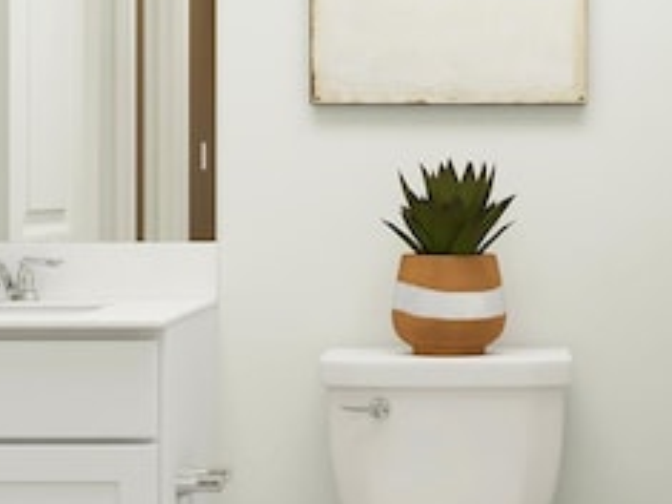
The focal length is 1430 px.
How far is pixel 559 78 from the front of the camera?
2.50 m

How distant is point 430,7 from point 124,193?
0.64 metres

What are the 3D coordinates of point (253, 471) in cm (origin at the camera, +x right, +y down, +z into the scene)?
(-14, 39, 261)

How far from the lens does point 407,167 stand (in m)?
2.57

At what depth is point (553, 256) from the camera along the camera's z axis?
254 cm

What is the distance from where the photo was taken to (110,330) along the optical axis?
215cm

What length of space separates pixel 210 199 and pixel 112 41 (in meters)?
0.33

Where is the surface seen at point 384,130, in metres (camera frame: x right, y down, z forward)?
(0.09, -0.22, 2.56)

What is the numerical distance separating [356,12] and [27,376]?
849mm

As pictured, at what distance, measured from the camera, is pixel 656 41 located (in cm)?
250

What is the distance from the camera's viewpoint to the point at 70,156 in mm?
2632

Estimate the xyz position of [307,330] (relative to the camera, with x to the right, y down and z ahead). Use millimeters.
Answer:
(-49, 139, 2588)

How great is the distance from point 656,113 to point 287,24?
0.68 meters

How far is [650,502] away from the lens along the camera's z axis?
2527 millimetres

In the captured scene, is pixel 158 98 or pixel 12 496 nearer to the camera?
pixel 12 496

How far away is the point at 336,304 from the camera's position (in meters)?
2.58

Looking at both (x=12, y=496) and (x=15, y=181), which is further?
(x=15, y=181)

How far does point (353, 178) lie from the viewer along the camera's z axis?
2.57 m

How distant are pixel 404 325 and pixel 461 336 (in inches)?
4.0

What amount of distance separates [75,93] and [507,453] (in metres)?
1.00
